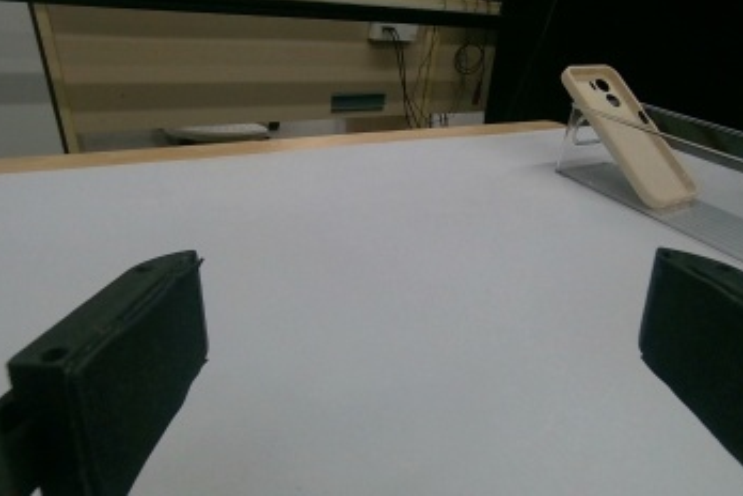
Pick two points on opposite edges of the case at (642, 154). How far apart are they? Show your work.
Physical span ≈ 17.1 cm
Edge pixels: (580, 67), (678, 204)
Span in the image = √((678 − 580)² + (204 − 67)²) = 168 px
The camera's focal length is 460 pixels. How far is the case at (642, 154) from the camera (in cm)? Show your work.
Depth = focal length × physical span / span in the image = 460 × 17.1 / 168 = 46.8 cm
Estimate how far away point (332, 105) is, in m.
1.603
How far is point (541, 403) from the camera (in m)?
0.212
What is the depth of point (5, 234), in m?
0.288
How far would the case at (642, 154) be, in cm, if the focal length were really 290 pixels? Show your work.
Depth = focal length × physical span / span in the image = 290 × 17.1 / 168 = 29.5 cm
